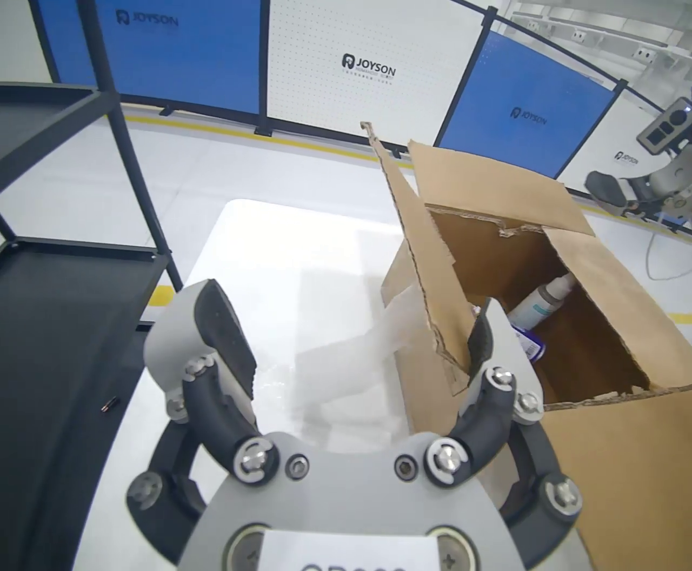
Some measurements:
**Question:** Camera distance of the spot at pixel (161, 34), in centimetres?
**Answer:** Approx. 154.4 centimetres.

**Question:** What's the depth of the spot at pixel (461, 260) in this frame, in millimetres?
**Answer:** Approx. 386 millimetres.

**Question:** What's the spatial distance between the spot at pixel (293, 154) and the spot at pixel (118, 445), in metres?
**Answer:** Approx. 2.173 metres.

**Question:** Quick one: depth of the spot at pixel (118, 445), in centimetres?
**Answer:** Approx. 22.0 centimetres.

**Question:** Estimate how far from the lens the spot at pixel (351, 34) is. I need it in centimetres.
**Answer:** Approx. 170.1 centimetres.

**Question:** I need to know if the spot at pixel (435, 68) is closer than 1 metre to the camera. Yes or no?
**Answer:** No.

